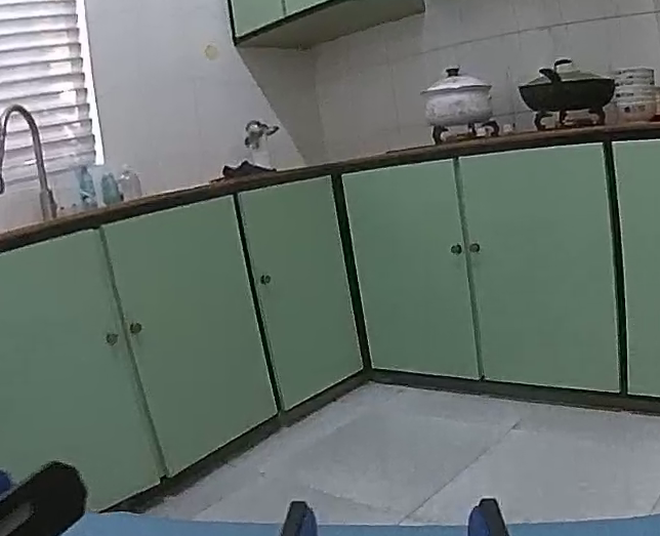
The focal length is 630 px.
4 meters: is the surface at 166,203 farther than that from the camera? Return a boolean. False
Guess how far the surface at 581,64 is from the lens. 1.98 meters
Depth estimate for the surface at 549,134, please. 1.58 meters
